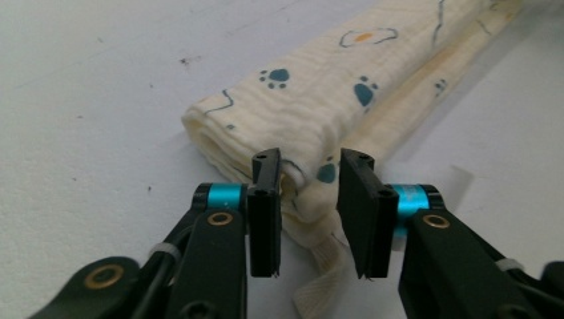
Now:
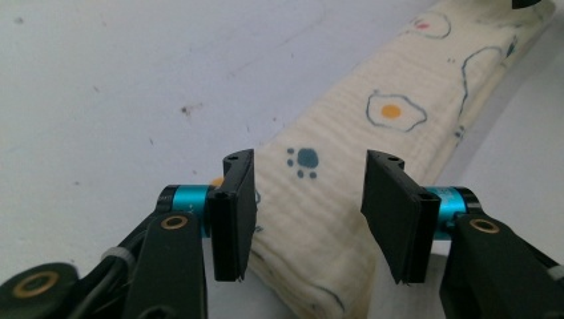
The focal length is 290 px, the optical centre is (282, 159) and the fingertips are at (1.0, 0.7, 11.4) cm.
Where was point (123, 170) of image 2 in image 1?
[123, 108]
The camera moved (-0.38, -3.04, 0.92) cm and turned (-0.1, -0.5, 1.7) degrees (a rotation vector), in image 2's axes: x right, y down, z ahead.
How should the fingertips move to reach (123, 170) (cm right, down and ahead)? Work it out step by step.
Match in image 1: (123, 108)
Lens distortion: small
With the camera's turn undone = (123, 108) rotated by (0.1, 0.5, -1.7) degrees = (125, 112)
Shift in y = 112 - 170 = -58 px
Pixels from centre = 112 - 159 = -47 px
Depth = (focal length × move down - pixels from centre × move ahead) / shift = (290 × (-3.04) - (-47) × 0.92) / (-58) = (-881.6 - (-43.24)) / (-58) = -838.36 / (-58) = 14.5 cm
Right of the camera = (x - centre x) × depth / focal length = (123 - 282) × 14.5 / 290 = -8.0 cm
Down from the camera = (y - centre y) × depth / focal length = (170 - 159) × 14.5 / 290 = 0.6 cm
Offset = (right, down, depth) - fingertips = (-8.0, 0.6, 14.5) - (1.0, 0.7, 11.4) = (-9.0, -0.1, 3.1) cm
If I closed now, would that point be between the fingertips? no
